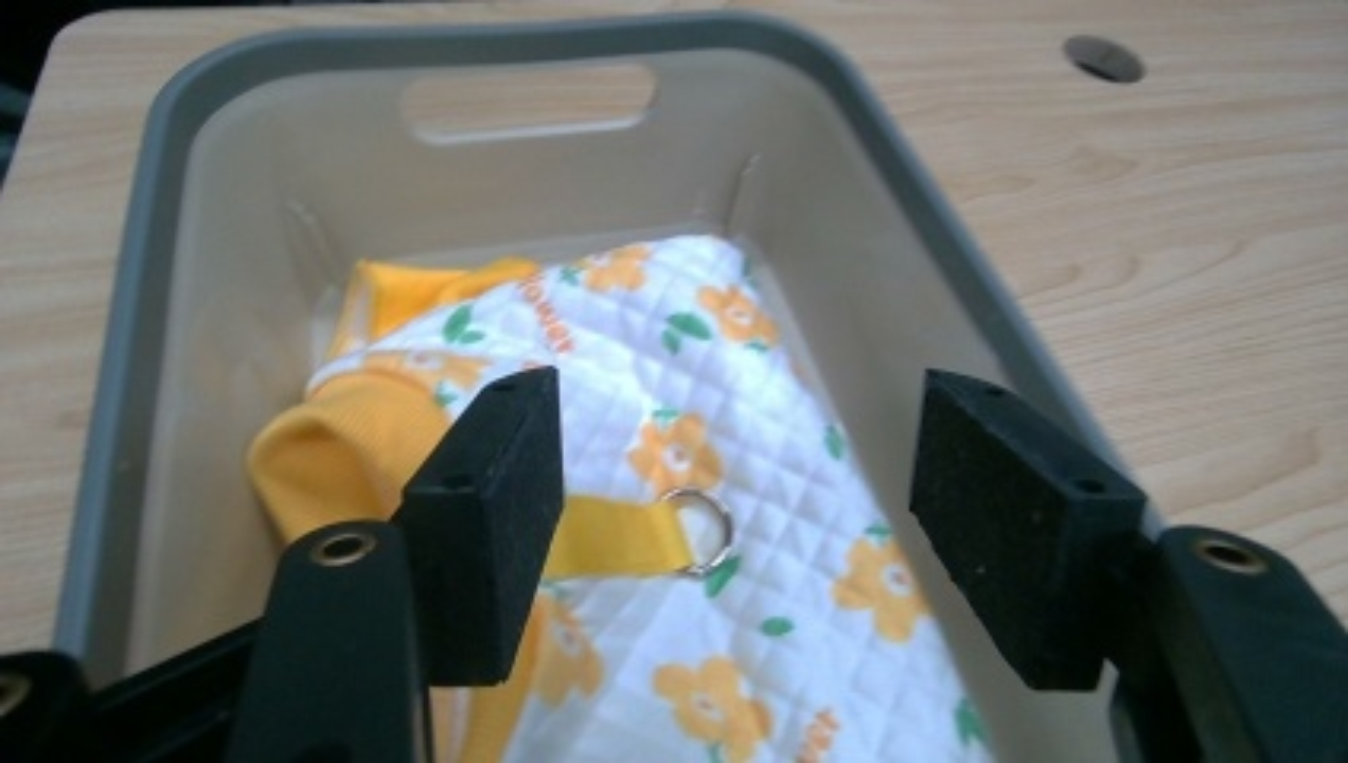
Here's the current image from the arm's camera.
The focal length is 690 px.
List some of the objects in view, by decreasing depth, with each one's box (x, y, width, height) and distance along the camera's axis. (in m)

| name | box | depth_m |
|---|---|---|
| gray plastic bin | [57, 13, 1053, 747] | 0.205 |
| floral quilted fabric | [312, 235, 674, 528] | 0.175 |

